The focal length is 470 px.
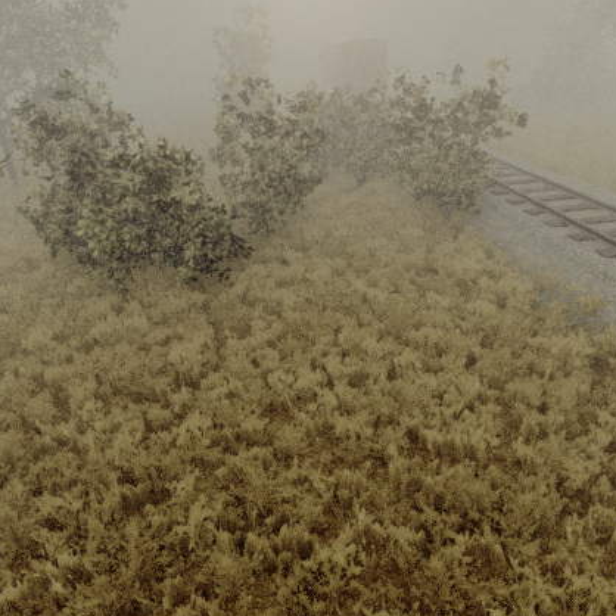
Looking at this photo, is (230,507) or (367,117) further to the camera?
(367,117)

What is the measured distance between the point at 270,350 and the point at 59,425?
138 inches

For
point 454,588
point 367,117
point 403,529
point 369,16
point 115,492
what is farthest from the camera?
point 369,16

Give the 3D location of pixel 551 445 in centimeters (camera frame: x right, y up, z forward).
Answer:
(305, -171, 588)

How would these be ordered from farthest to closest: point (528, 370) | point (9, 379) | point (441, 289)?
1. point (441, 289)
2. point (9, 379)
3. point (528, 370)

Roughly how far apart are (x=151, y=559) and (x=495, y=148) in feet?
71.0

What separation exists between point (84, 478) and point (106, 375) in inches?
117

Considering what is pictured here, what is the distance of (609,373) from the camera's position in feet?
23.6

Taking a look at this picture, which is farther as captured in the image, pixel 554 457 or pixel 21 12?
pixel 21 12

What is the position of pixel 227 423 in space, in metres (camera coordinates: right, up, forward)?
(-1.17, -1.69, 7.07)

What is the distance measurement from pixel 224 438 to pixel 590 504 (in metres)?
4.62

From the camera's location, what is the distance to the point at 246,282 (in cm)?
1090

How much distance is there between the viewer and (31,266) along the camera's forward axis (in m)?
13.4

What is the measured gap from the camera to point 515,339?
8070mm

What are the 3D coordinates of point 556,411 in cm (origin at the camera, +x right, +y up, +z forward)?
(340, -141, 642)

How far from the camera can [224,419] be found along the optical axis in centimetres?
707

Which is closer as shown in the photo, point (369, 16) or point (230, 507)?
point (230, 507)

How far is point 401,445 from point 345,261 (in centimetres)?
599

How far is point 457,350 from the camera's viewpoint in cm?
809

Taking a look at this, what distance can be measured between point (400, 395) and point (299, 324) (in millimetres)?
2729

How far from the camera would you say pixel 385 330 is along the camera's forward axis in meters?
9.02

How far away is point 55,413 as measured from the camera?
24.5 feet

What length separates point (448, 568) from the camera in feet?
16.5
